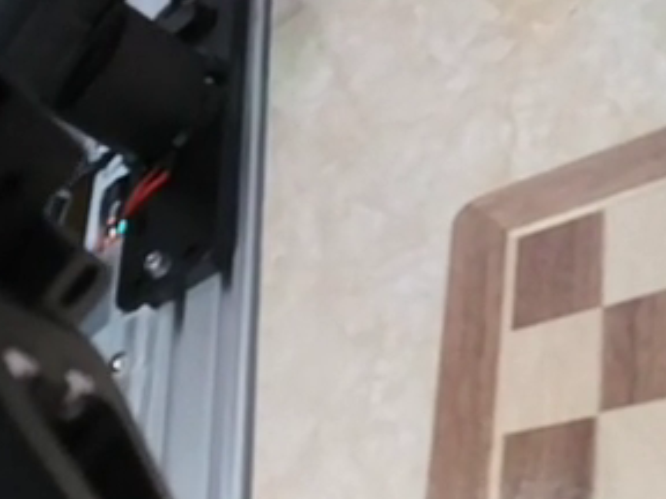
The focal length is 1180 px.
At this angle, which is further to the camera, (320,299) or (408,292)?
(320,299)

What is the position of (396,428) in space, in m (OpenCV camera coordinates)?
(0.021, 0.058, 0.379)

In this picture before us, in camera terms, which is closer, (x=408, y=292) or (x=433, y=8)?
(x=408, y=292)

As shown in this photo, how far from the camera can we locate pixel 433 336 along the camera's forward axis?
0.39 meters

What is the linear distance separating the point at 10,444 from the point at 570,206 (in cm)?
25.4

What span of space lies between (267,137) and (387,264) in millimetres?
123

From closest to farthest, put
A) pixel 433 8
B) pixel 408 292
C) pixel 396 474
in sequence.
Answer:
pixel 396 474, pixel 408 292, pixel 433 8

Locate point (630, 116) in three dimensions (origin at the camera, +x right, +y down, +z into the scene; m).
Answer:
(0.094, -0.042, 0.369)

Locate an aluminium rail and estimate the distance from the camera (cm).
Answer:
(213, 428), 44.5 cm

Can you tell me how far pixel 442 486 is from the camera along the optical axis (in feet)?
1.05

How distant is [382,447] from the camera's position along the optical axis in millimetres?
379

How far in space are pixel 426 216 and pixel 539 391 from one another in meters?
0.12

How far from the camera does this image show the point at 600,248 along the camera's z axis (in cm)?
31.9

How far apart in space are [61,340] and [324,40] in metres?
0.40

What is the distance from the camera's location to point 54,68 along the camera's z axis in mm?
481

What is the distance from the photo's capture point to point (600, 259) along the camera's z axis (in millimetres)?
317

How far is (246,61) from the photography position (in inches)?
21.87

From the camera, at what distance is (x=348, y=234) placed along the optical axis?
44.5 cm
